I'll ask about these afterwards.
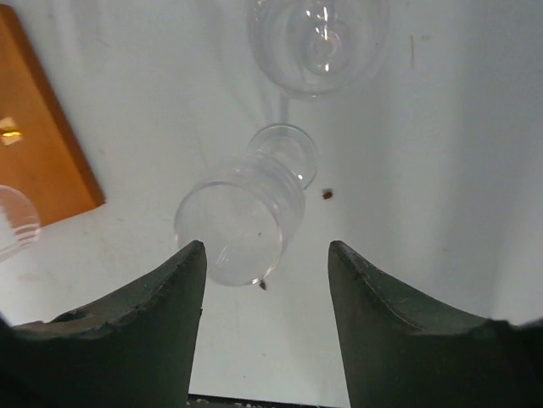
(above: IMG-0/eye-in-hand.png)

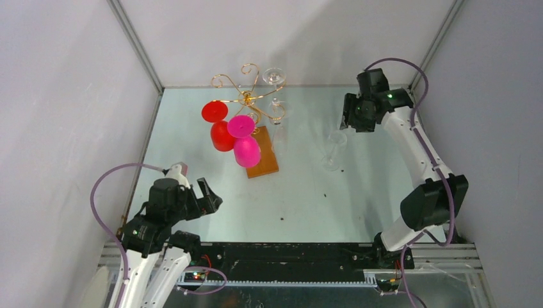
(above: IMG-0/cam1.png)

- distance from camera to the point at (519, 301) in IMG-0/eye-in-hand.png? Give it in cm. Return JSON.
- {"answer_cm": 35.5}
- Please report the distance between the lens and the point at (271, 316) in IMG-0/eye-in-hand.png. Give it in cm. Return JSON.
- {"answer_cm": 41.2}
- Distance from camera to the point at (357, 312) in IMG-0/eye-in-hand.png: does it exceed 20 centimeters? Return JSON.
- {"answer": false}
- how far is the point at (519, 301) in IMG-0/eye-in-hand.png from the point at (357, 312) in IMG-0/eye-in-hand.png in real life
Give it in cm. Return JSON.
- {"answer_cm": 34.4}
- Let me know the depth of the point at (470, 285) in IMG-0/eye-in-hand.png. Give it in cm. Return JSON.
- {"answer_cm": 35.9}
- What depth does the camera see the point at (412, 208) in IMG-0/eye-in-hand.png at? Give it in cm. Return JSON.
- {"answer_cm": 34.6}
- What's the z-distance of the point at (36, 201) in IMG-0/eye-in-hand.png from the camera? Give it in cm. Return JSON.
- {"answer_cm": 39.7}
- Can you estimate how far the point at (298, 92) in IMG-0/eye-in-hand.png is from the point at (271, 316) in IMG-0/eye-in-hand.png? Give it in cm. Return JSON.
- {"answer_cm": 24.2}
